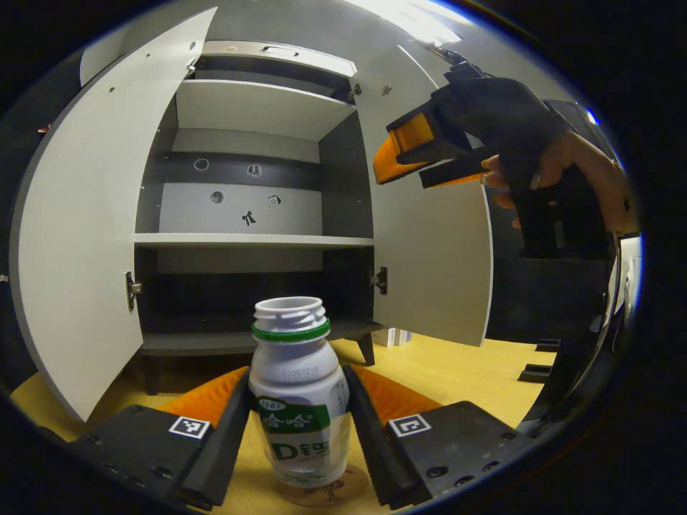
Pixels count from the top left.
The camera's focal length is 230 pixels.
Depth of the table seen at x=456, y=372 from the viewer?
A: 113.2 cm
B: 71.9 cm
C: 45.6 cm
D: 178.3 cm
C
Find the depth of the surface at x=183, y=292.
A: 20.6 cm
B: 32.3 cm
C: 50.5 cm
C
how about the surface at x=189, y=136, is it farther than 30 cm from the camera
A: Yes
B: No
A
